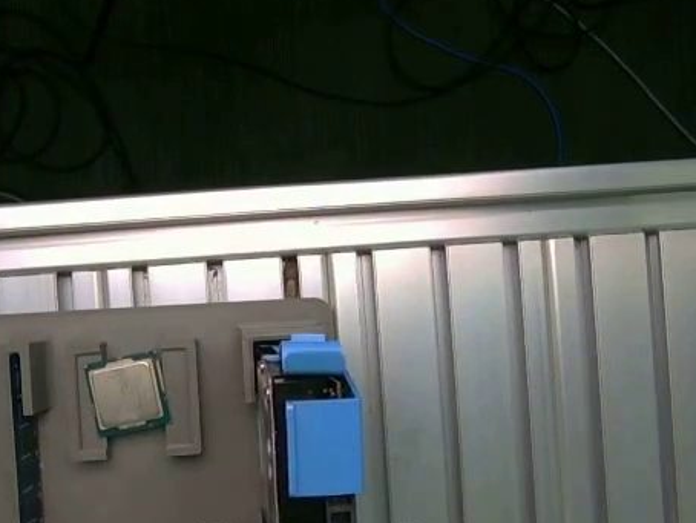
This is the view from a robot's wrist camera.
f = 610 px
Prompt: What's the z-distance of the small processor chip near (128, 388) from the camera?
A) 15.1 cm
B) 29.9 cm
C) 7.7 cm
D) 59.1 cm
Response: B

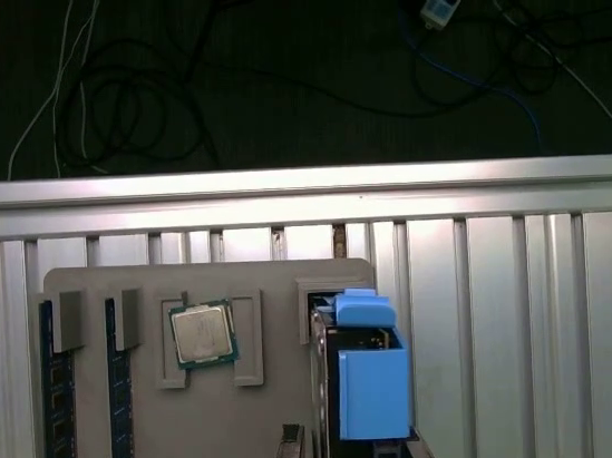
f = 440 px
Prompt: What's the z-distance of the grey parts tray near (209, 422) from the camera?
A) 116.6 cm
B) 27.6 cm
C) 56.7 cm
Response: B

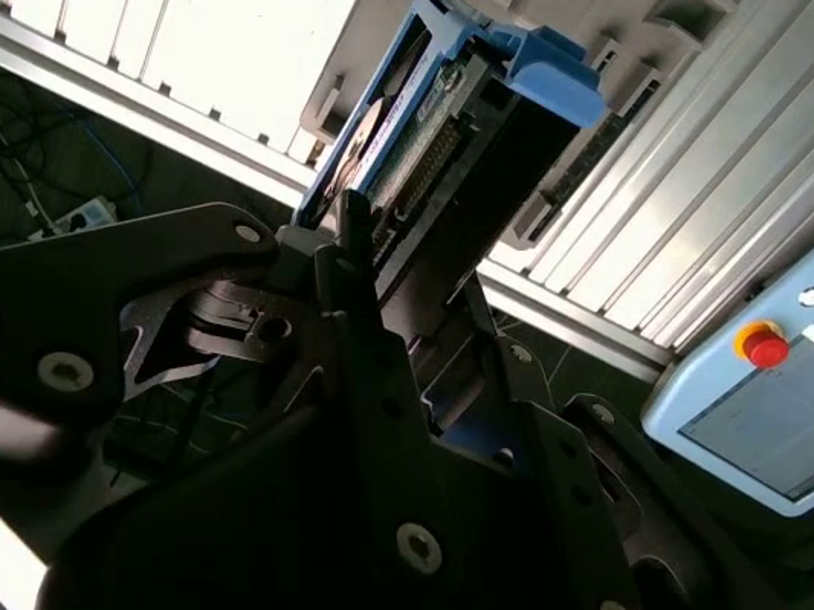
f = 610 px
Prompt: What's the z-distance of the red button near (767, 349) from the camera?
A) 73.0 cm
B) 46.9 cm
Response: B

